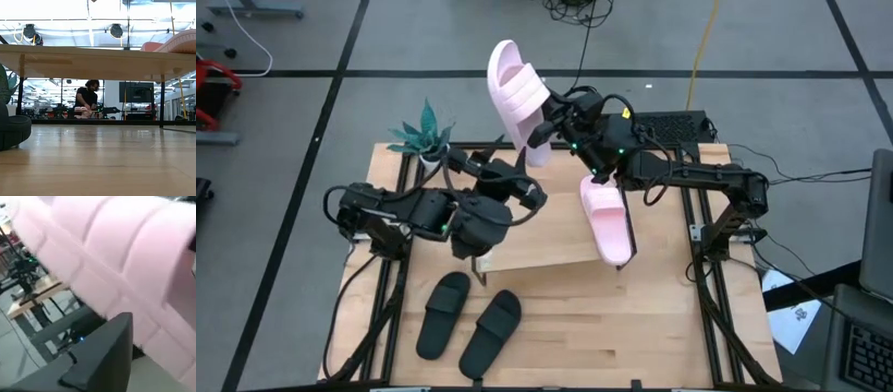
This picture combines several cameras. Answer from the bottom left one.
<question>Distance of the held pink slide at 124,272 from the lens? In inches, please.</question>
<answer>5.8 in</answer>
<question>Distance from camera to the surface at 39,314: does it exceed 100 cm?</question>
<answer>Yes</answer>
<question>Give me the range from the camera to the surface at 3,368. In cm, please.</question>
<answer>393.4 cm</answer>
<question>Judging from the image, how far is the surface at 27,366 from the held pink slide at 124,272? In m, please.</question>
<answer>3.654 m</answer>
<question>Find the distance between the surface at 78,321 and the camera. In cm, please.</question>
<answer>274.5 cm</answer>
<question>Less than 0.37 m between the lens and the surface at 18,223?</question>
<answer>Yes</answer>
